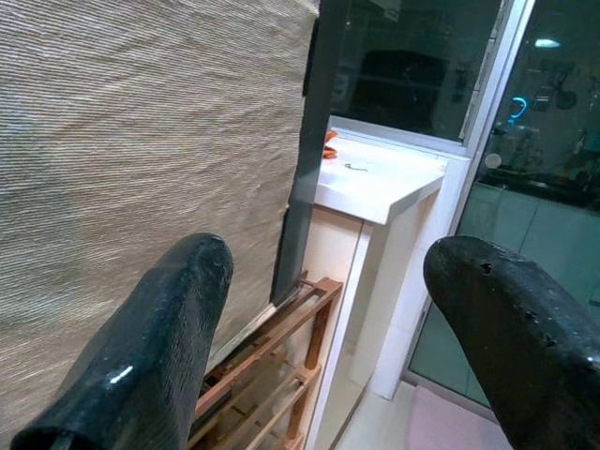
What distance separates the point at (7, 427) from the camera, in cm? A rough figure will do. Roughly 21 cm from the viewpoint.
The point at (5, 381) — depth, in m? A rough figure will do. It's roughly 0.20 m from the lens.
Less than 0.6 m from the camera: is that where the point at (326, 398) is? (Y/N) N
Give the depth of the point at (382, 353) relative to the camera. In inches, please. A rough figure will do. Its depth is about 47 in.
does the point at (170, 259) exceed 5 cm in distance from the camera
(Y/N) Y
